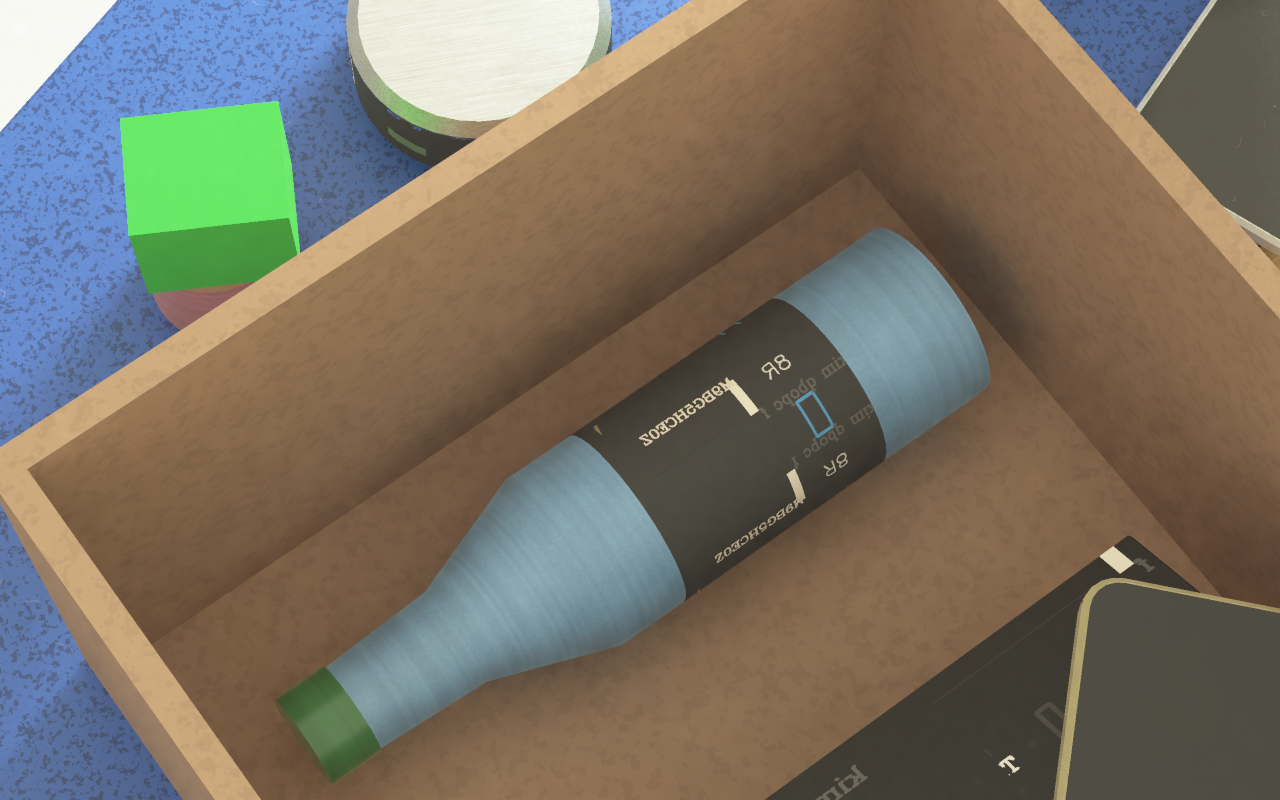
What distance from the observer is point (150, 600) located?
0.890 m

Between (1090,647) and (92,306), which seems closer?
(1090,647)

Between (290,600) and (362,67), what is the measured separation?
0.562 ft

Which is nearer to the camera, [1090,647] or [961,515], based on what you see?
[1090,647]

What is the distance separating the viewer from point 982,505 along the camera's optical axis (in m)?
0.940

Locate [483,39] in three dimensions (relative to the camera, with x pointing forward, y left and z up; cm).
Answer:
(96.3, 5.0, 11.4)

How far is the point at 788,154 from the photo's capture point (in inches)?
36.64

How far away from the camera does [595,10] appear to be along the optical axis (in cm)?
96.7

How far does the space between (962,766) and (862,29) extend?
22.1 cm

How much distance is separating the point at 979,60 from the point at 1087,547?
6.69 inches

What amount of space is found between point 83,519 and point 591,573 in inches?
5.86

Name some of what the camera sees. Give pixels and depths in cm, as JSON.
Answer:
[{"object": "block", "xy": [209, 195], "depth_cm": 89.1}]

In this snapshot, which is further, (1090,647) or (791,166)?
(791,166)

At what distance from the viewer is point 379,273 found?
0.805 metres

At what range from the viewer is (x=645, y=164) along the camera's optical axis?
2.831ft

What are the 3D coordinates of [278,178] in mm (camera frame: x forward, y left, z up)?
(893, 106, 65)

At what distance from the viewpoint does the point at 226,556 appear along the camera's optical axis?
0.901 meters

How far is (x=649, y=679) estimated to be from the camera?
3.011ft
